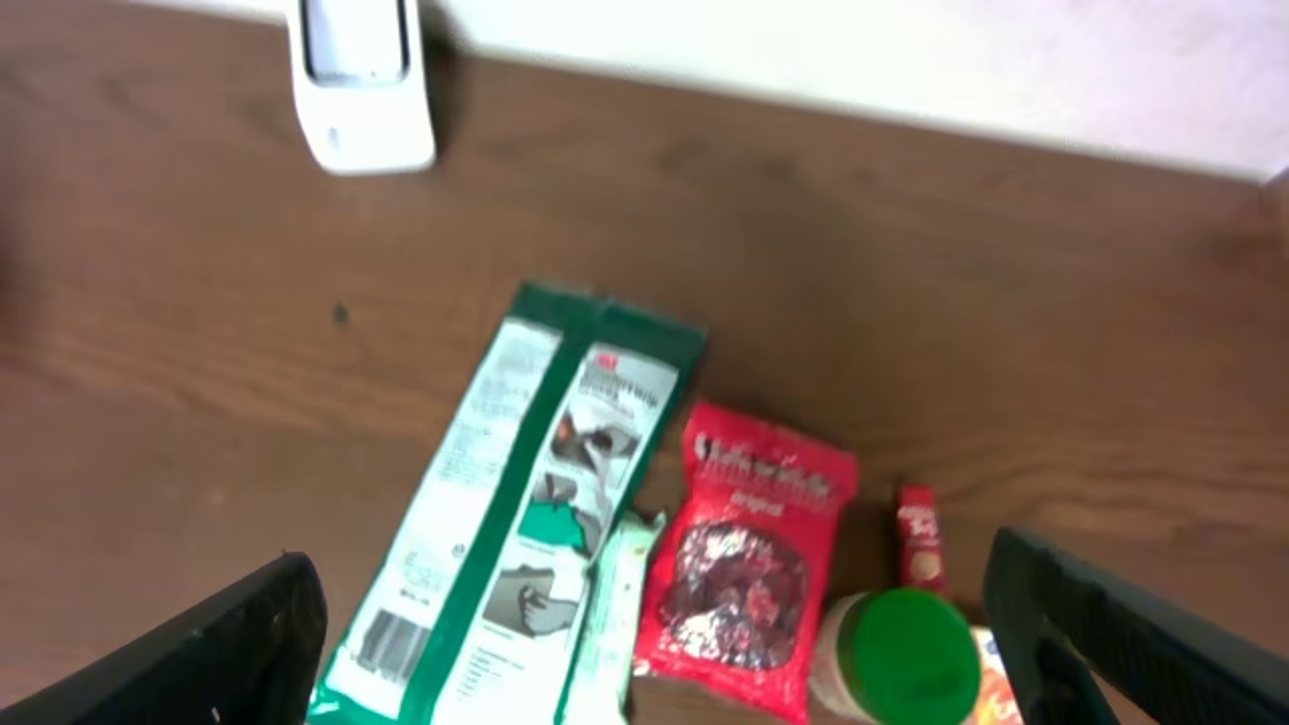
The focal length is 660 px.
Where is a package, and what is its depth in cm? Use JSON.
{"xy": [454, 653], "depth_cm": 34.6}
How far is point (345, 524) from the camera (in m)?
0.40
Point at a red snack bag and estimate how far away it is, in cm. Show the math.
Pixel: (736, 585)
Edge pixels: (664, 541), (824, 581)
Size in pixels = √((824 - 664)² + (581 - 541)²) = 165 px
Physical size ≈ 9.5 cm
Depth = focal length · physical size / size in pixels = 660 · 9.5 / 165 = 38.0 cm
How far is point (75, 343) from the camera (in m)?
0.43
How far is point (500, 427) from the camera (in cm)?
40.6
